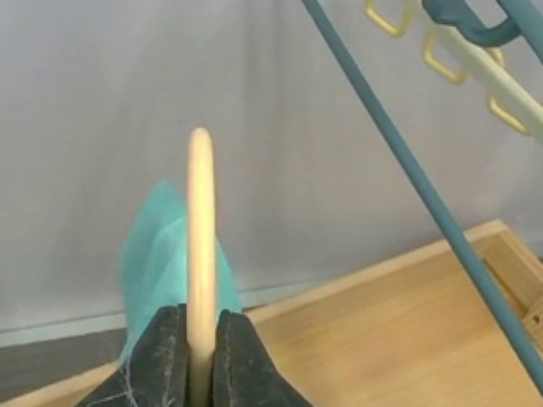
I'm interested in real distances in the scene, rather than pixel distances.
Report the point-to-point distance between point (97, 217) and point (289, 157). A rough figure will do. Reply in plain English.
Answer: The distance of point (97, 217) from point (289, 157) is about 18 centimeters.
Report the point-to-point distance between point (474, 360) and point (472, 219). A rough figure will do. Reply in plain English.
Answer: The distance of point (474, 360) from point (472, 219) is about 16 centimeters.
Report the point-to-point distance between point (74, 385) and point (476, 164). A rough figure will do. Reply in plain English.
Answer: The distance of point (74, 385) from point (476, 164) is about 43 centimeters.
Range to point (97, 217)? A rough figure will do. Reply in plain English.
Answer: From the lens, point (97, 217) is about 63 centimeters away.
Tell me if point (289, 157) is nearer to the camera than 30 centimeters.
Answer: Nope
